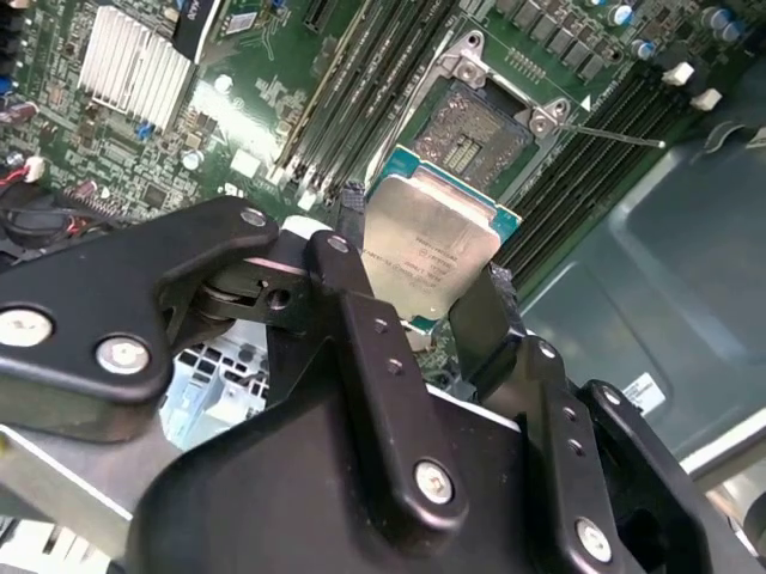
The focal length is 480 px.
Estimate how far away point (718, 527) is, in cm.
8.5
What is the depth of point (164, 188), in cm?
26.6
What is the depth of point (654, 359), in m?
0.20
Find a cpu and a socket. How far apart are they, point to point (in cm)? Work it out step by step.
Cpu: at (430, 245), depth ≈ 14.4 cm
Socket: at (479, 126), depth ≈ 24.3 cm
Difference across the image ≈ 7.8 cm
Depth difference = 24.3 - 14.4 = 9.9 cm
Distance = sqrt(difference across the image^2 + depth difference^2) = sqrt(7.8^2 + 9.9^2) = 12.6 cm
